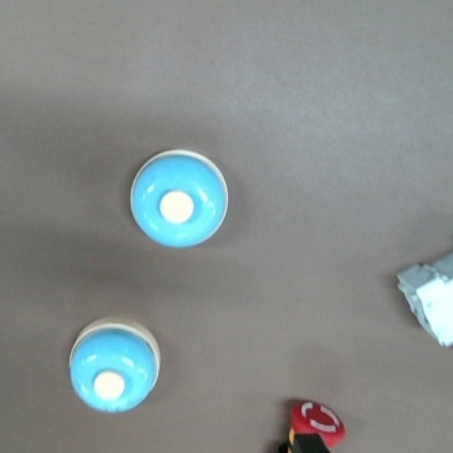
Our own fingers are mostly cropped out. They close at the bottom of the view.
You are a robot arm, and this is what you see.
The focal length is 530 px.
<question>Is 12 centimetres more than the distance from the fingertips to the red button at (310, 416)?</question>
<answer>no</answer>
